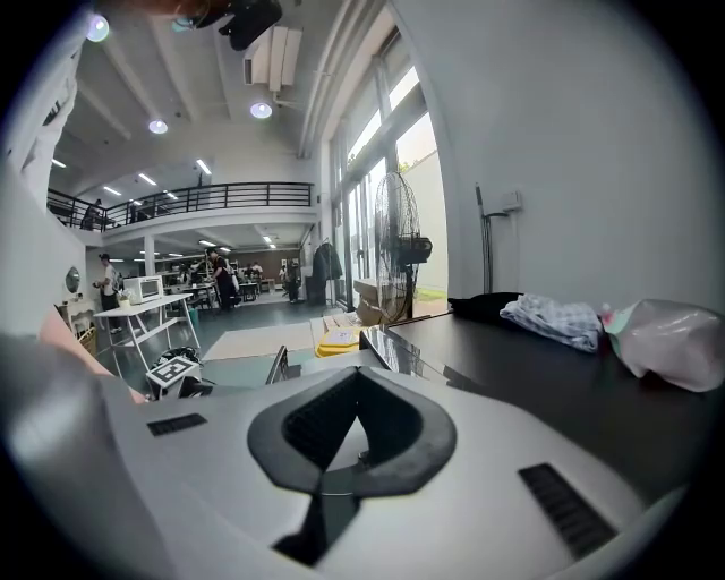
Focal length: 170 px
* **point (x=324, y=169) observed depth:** 4.37 meters
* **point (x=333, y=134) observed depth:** 4.00 meters
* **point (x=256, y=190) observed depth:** 4.66 meters
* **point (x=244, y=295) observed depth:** 4.65 meters
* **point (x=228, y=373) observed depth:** 1.43 meters
